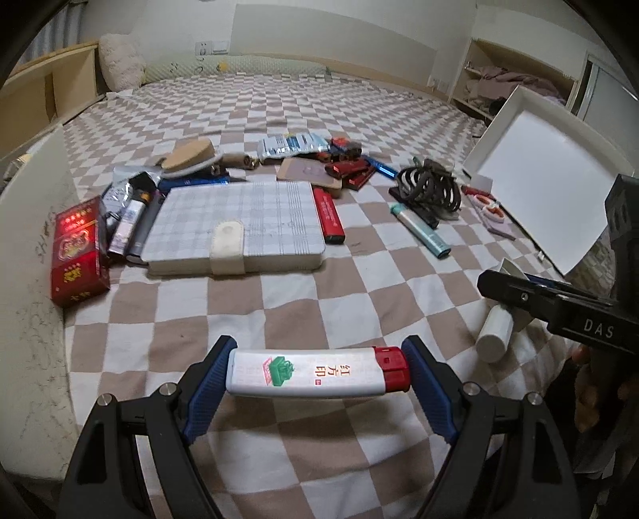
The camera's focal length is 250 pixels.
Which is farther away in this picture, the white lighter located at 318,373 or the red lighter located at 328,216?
red lighter
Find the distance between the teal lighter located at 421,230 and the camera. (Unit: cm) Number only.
23.6
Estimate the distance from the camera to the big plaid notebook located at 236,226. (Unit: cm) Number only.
18.3
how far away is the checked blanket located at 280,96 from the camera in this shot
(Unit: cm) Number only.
53.9
